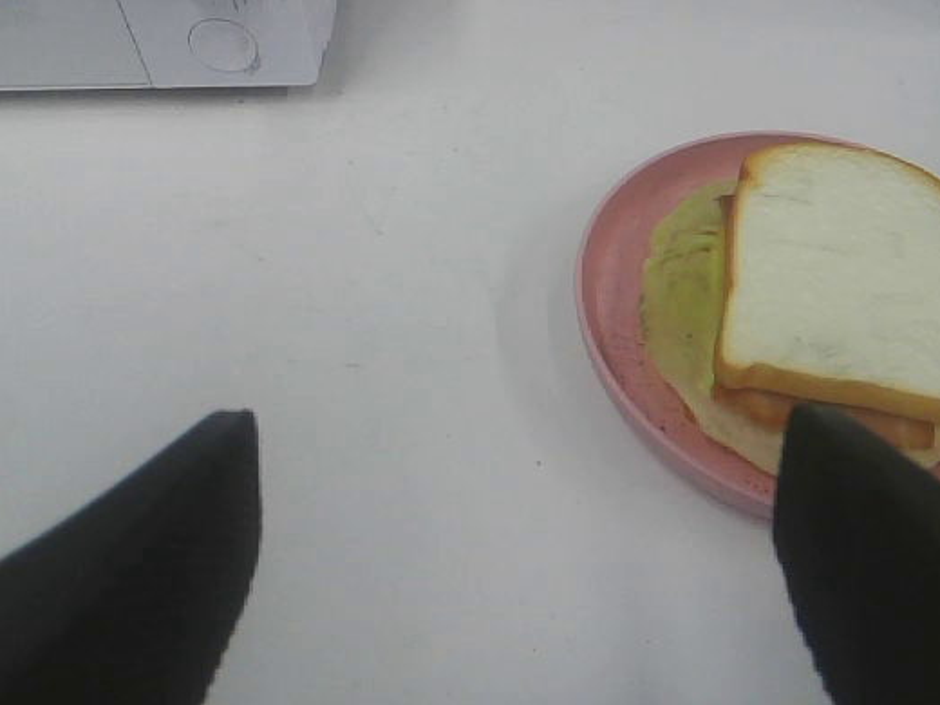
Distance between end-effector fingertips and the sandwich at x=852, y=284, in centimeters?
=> It's 29.7 cm.
